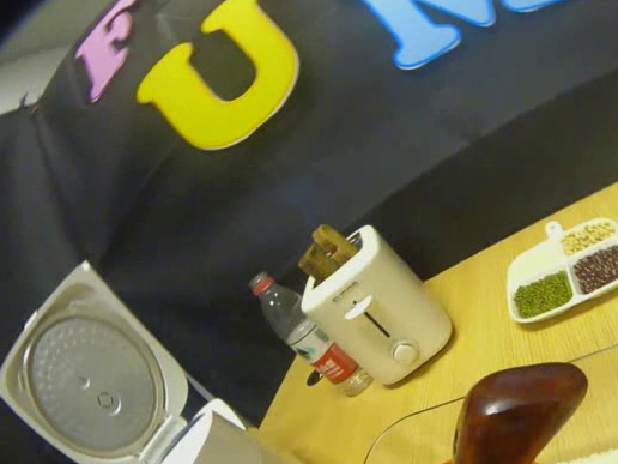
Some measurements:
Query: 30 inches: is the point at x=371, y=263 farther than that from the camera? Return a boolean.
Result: false
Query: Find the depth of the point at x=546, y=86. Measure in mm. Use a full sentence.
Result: The depth of the point at x=546, y=86 is 453 millimeters.
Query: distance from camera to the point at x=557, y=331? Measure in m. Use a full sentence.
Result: Looking through the camera, the point at x=557, y=331 is about 0.314 meters away.
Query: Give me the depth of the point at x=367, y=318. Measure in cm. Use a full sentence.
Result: The estimated depth of the point at x=367, y=318 from the camera is 42.3 centimeters.
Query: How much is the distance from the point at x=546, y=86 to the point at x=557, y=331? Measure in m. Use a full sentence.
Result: Taking depth into account, the point at x=546, y=86 and the point at x=557, y=331 are 0.402 meters apart.
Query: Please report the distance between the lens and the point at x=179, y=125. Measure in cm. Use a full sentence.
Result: Along the camera's viewing axis, the point at x=179, y=125 is 72.6 centimeters out.
